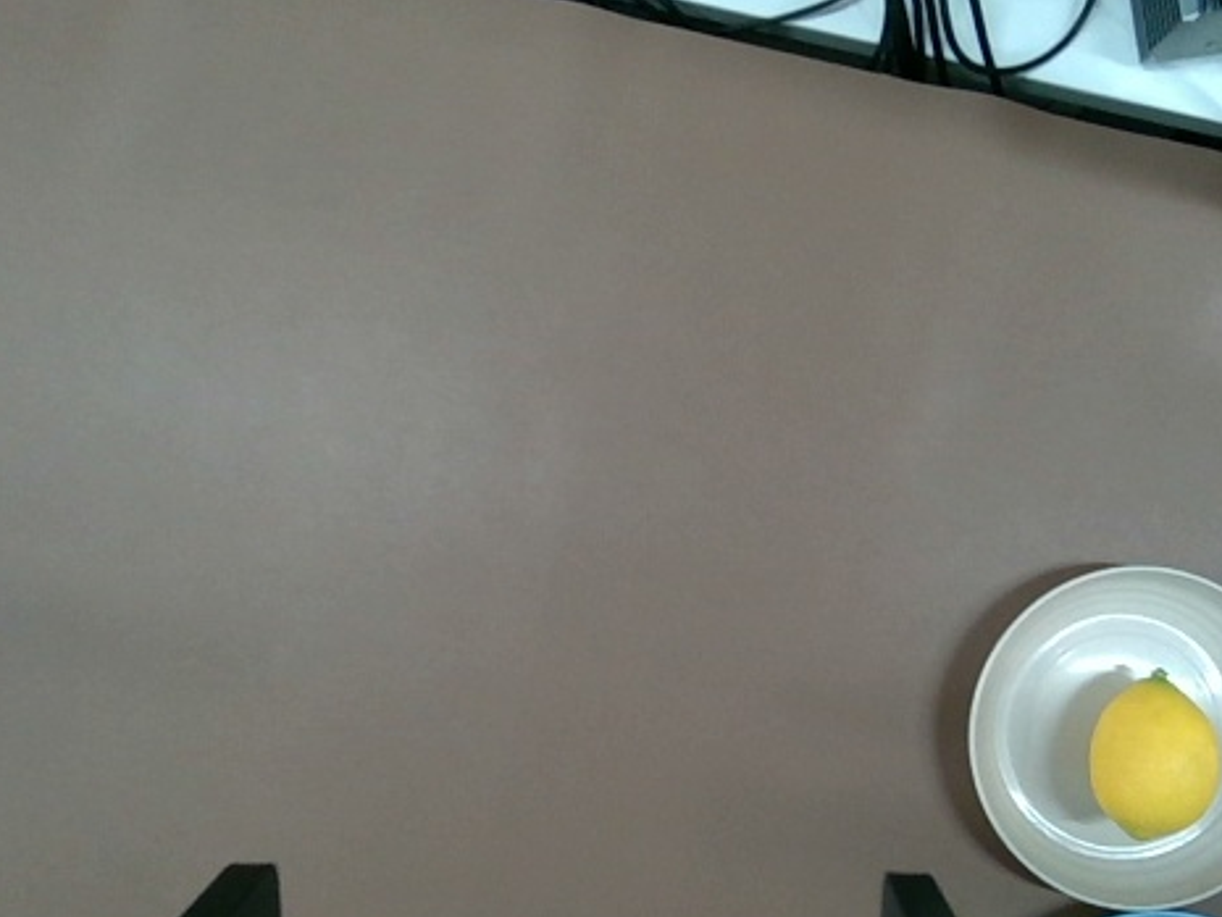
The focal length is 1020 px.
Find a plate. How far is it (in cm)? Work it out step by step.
Position in the image: (1107, 629)
Edges: (1140, 568), (1140, 907)
Span in pixels = 907 - 568 = 339 px
Physical span ~ 19.7 cm
Distance = focal length * physical span / span in pixels = 1020 * 19.7 / 339 = 59.3 cm
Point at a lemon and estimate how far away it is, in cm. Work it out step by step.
Position in the image: (1154, 755)
Edges: (1099, 800), (1206, 720)
Span in pixels = sqrt((1206 - 1099)**2 + (800 - 720)**2) = 134 px
Physical span ~ 7.2 cm
Distance = focal length * physical span / span in pixels = 1020 * 7.2 / 134 = 54.8 cm
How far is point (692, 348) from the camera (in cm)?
61.2
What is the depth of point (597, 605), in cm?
60.9
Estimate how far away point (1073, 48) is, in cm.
61.7
